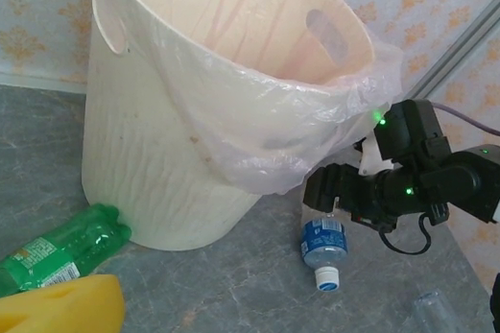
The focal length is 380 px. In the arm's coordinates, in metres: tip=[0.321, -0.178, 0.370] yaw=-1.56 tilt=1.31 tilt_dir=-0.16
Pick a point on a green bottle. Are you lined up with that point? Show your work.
Green bottle: at (68, 252)
Where the gripper would land, going straight down: below the picture
Error right in the picture: about -0.080 m
Error up in the picture: about 0.145 m
Picture right, in the arm's axes = (cos(yaw), sin(yaw)) = (cos(-1.56), sin(-1.56)) = (0.011, -1.000)
Picture up, in the arm's axes = (-sin(yaw), cos(yaw)) = (1.000, 0.011)
Move = error right * picture right + error up * picture up = -0.080 * (0.011, -1.000) + 0.145 * (1.000, 0.011) = (0.144, 0.082) m
Goal = tip + move = (0.321, -0.178) + (0.144, 0.082) = (0.465, -0.096) m
Distance to move = sqrt(0.144^2 + 0.082^2) = 0.166 m
Lined up (within 0.02 m)? 0.166 >= 0.02, so no
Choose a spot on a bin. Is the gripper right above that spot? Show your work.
Bin: at (234, 70)
Where the gripper would land, going straight down: below the picture
Error right in the picture: about -0.018 m
Error up in the picture: about 0.168 m
Picture right, in the arm's axes = (cos(yaw), sin(yaw)) = (cos(-1.56), sin(-1.56)) = (0.011, -1.000)
Picture up, in the arm's axes = (-sin(yaw), cos(yaw)) = (1.000, 0.011)
Move = error right * picture right + error up * picture up = -0.018 * (0.011, -1.000) + 0.168 * (1.000, 0.011) = (0.168, 0.020) m
Goal = tip + move = (0.321, -0.178) + (0.168, 0.020) = (0.489, -0.158) m
Distance to move = sqrt(0.168^2 + 0.020^2) = 0.169 m
Lined up (within 0.02 m)? 0.169 >= 0.02, so no
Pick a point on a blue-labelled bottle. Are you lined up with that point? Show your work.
Blue-labelled bottle: at (324, 242)
Where the gripper would land, going straight down: below the picture
Error right in the picture: about 0.203 m
Error up in the picture: about 0.246 m
Picture right, in the arm's axes = (cos(yaw), sin(yaw)) = (cos(-1.56), sin(-1.56)) = (0.011, -1.000)
Picture up, in the arm's axes = (-sin(yaw), cos(yaw)) = (1.000, 0.011)
Move = error right * picture right + error up * picture up = 0.203 * (0.011, -1.000) + 0.246 * (1.000, 0.011) = (0.248, -0.200) m
Goal = tip + move = (0.321, -0.178) + (0.248, -0.200) = (0.569, -0.378) m
Distance to move = sqrt(0.248^2 + (-0.200)^2) = 0.319 m
Lined up (within 0.02 m)? 0.319 >= 0.02, so no
